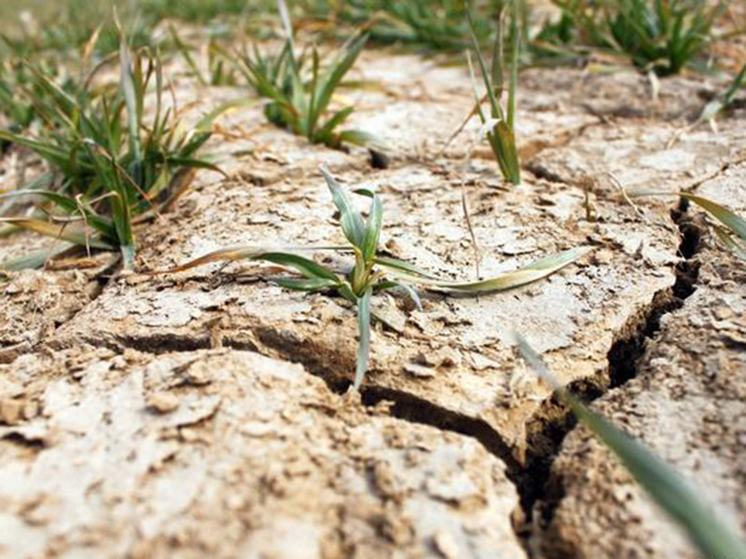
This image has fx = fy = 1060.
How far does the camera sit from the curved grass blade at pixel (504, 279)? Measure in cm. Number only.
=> 40.3
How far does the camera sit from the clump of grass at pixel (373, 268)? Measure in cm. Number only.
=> 41.0
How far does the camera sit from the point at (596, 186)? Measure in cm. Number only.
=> 48.3
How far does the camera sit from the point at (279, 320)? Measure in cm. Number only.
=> 39.2
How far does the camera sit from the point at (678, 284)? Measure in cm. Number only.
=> 41.3
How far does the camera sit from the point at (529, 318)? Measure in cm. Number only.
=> 39.4
